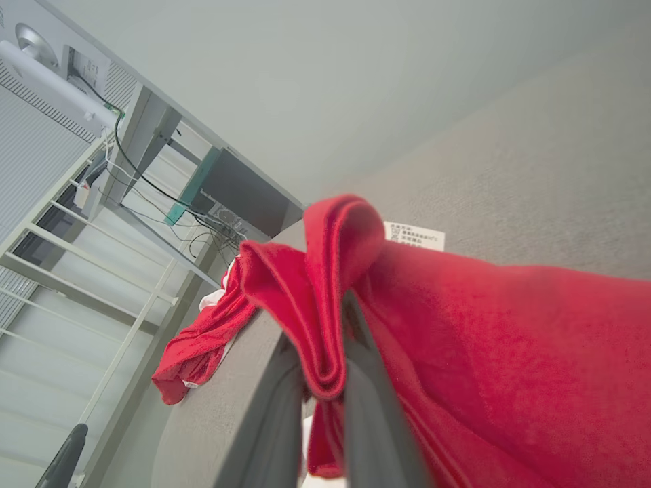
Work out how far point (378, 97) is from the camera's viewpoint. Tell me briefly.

Looking through the camera, point (378, 97) is about 70.9 centimeters away.

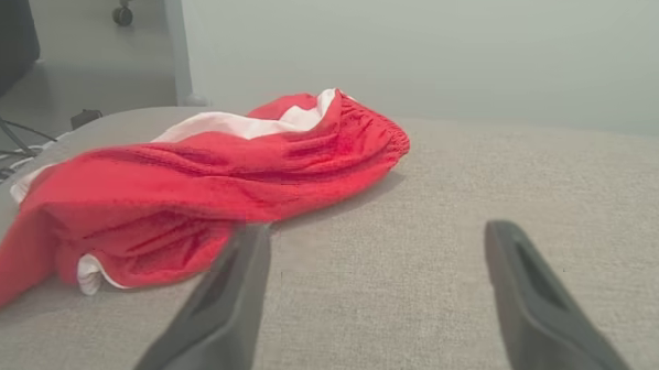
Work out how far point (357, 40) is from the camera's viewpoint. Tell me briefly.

Looking through the camera, point (357, 40) is about 83.9 centimeters away.

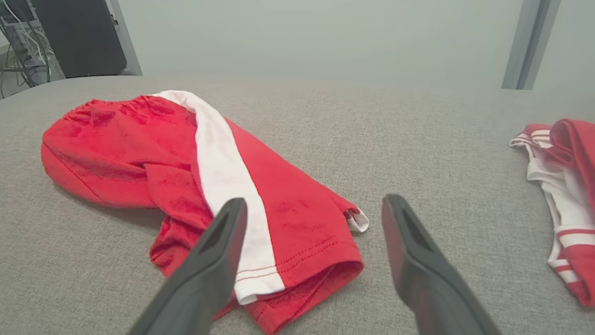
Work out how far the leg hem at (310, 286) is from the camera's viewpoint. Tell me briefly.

Looking through the camera, the leg hem at (310, 286) is about 20.1 centimeters away.

